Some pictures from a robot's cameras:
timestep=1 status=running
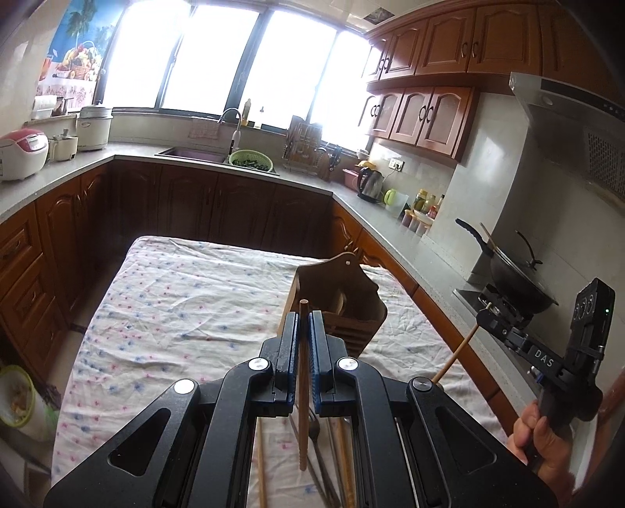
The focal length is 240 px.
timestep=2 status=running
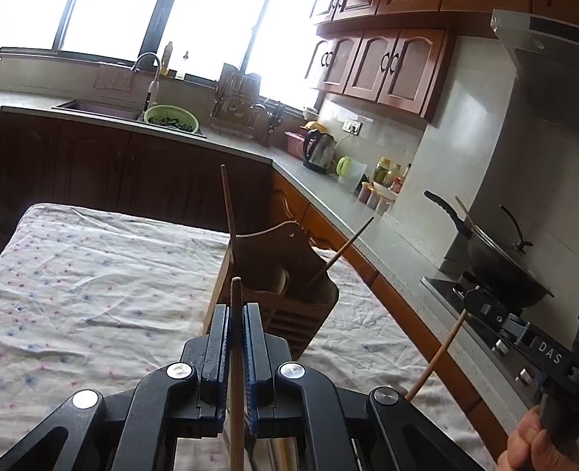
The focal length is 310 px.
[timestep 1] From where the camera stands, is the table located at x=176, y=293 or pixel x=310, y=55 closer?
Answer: The table located at x=176, y=293.
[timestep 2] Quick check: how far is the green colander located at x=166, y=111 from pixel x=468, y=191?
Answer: 157.7 centimetres.
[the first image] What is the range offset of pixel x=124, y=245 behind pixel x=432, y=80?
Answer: 40.8 centimetres.
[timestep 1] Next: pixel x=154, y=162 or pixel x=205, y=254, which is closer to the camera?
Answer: Pixel x=205, y=254.
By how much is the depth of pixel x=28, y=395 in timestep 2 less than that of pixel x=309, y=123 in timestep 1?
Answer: 147.5 centimetres.
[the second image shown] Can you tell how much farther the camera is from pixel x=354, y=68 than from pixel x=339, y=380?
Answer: 104.2 centimetres.
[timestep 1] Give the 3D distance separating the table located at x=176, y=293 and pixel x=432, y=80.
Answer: 153.6 centimetres.
